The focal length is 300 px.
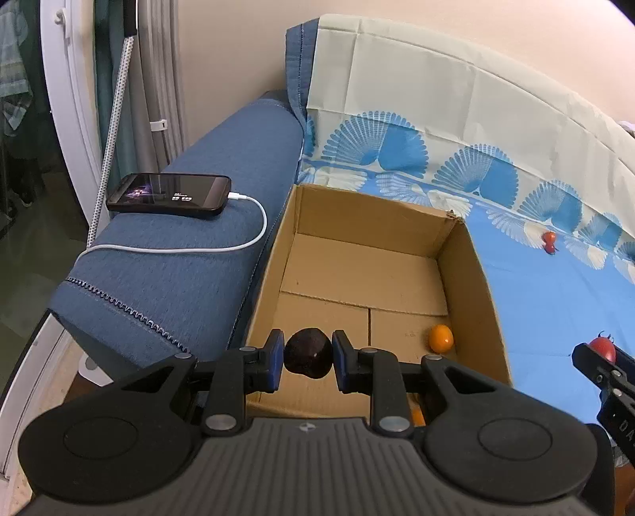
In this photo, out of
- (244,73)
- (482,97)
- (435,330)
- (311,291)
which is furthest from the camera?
(244,73)

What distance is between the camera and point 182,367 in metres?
0.086

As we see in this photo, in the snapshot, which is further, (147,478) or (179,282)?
(179,282)

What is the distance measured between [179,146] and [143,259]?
862 millimetres

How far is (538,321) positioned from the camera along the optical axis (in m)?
0.461

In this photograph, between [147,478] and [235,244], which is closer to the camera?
[147,478]

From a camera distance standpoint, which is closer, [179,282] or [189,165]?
[179,282]

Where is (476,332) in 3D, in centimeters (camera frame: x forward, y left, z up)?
(34.2, -22.4, -9.0)

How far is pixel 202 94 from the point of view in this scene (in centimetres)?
86.0

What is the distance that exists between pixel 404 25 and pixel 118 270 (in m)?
0.780

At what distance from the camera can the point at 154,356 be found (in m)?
0.226

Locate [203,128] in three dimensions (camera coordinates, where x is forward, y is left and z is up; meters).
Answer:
(0.952, 0.390, 0.503)

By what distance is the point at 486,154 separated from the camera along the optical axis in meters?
0.644

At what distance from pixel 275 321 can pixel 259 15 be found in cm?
87.2

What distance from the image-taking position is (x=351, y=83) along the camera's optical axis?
2.010ft

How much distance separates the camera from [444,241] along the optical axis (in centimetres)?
48.1

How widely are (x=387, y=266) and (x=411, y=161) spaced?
0.362 m

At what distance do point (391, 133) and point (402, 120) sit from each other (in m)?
0.048

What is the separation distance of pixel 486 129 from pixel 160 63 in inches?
38.02

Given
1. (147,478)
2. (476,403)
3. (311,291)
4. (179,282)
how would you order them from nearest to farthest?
(147,478) → (476,403) → (179,282) → (311,291)

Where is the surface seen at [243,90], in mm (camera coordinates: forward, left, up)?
(836, 219, 577)

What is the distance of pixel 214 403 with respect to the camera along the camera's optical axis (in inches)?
2.64

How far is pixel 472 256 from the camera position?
394 millimetres
